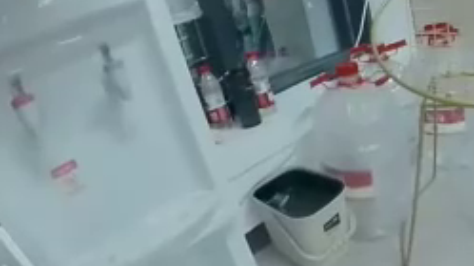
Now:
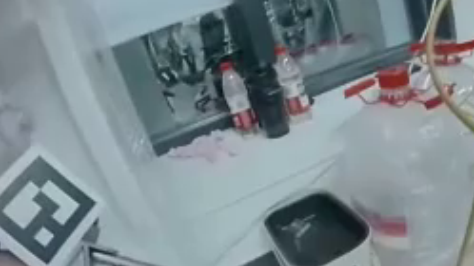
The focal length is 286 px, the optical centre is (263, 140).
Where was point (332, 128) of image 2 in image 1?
[295, 116]
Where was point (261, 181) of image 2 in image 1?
[245, 163]
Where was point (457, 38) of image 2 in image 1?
[384, 42]
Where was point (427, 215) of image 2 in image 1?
[386, 167]
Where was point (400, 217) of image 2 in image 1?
[367, 170]
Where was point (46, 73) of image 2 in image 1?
[148, 42]
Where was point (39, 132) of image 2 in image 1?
[133, 91]
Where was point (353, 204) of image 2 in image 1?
[324, 169]
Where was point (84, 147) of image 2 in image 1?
[172, 103]
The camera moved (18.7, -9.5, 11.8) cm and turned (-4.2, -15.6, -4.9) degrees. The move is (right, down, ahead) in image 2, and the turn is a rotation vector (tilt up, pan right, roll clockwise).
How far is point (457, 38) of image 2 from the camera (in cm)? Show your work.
Same point in image 1: (384, 42)
Lens distortion: too large to triangulate
Depth by eye ≈ 114.7 cm
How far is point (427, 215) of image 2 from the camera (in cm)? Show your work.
Same point in image 1: (386, 167)
Lens distortion: too large to triangulate
Depth by eye ≈ 52.8 cm
